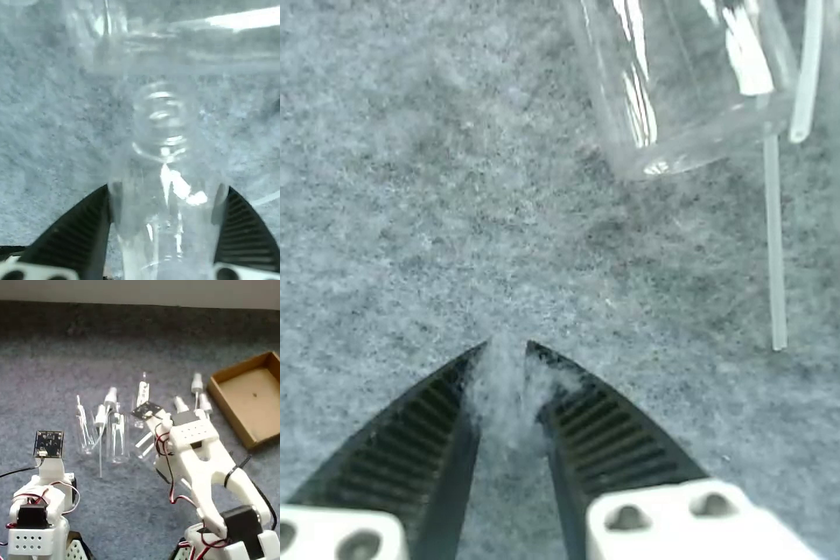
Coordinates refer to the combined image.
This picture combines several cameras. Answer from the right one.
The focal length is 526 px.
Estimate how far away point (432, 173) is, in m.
0.14
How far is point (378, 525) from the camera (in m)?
0.07
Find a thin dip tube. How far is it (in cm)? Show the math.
Location: (775, 233)
Opposite edges: (770, 135), (779, 350)
Size in pixels = √((779 - 770)² + (350 - 135)²) = 215 px
True size ≈ 5.5 cm
Depth = focal length × true size / size in pixels = 526 × 5.5 / 215 = 13.5 cm
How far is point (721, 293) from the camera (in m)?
0.14
